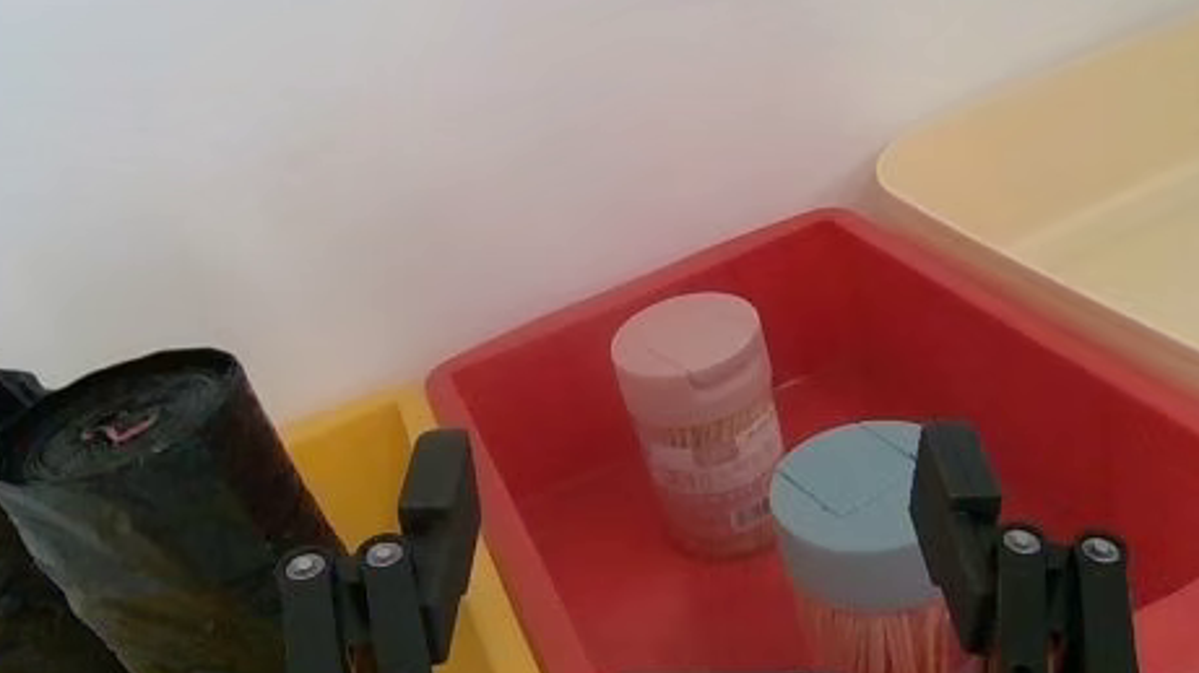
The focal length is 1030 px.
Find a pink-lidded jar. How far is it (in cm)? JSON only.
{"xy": [695, 370], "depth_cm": 32.7}
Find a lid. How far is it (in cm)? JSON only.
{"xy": [851, 549], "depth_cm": 24.3}
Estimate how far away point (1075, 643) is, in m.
0.14
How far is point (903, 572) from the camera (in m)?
0.24
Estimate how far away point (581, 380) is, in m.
0.41
